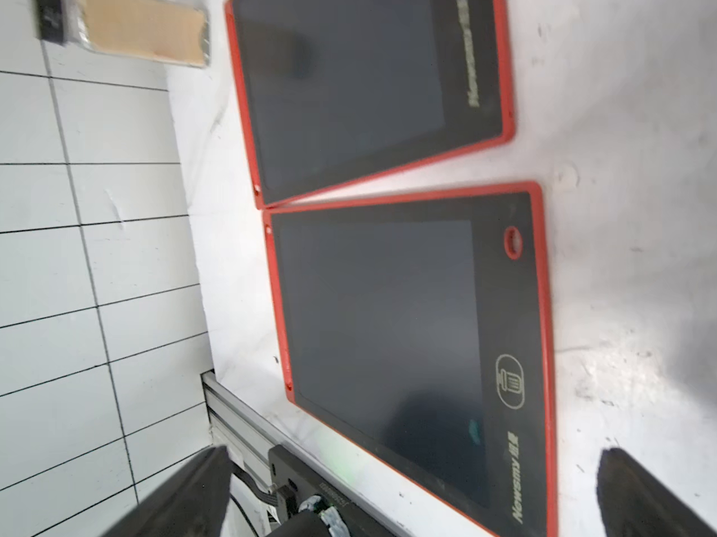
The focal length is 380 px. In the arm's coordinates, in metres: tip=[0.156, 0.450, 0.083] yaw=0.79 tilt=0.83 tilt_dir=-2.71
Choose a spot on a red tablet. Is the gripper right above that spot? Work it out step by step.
Red tablet: at (411, 282)
Spot straight below the gripper: (546, 371)
Offset right in the picture ≈ -0.073 m
Offset up in the picture ≈ 0.017 m
Picture right, in the arm's axes = (cos(yaw), sin(yaw)) = (cos(0.79), sin(0.79)) = (0.704, 0.710)
Picture up, in the arm's axes = (-sin(yaw), cos(yaw)) = (-0.710, 0.704)
Move = offset right · picture right + offset up · picture up = -0.073 · (0.704, 0.710) + 0.017 · (-0.710, 0.704) = (-0.063, -0.040) m
Goal = tip + move = (0.156, 0.450) + (-0.063, -0.040) = (0.093, 0.410) m
Length of the move = √((-0.063)² + (-0.040)²) = 0.075 m
Lined up (within 0.02 m)? 0.075 ≥ 0.02, so no
